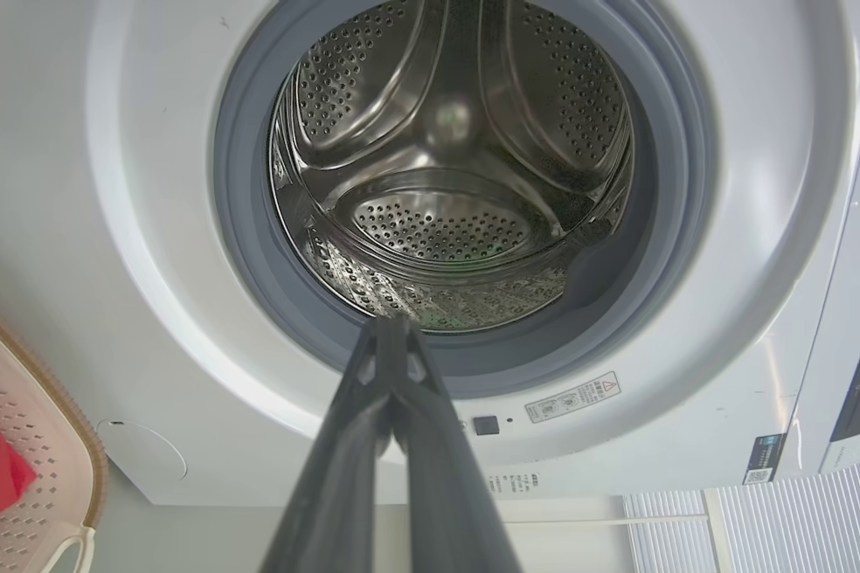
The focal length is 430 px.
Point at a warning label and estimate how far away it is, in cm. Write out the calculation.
Position in the image: (598, 390)
Edge pixels: (529, 416), (618, 381)
Span in the image = sqrt((618 - 529)**2 + (416 - 381)**2) = 96 px
Real span ~ 8.2 cm
Distance from the camera = focal length * real span / span in the image = 430 * 8.2 / 96 = 36.7 cm
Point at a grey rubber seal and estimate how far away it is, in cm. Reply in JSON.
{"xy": [512, 356], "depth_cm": 38.5}
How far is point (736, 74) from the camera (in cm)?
23.5
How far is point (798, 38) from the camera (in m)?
0.217
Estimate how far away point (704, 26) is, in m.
0.226
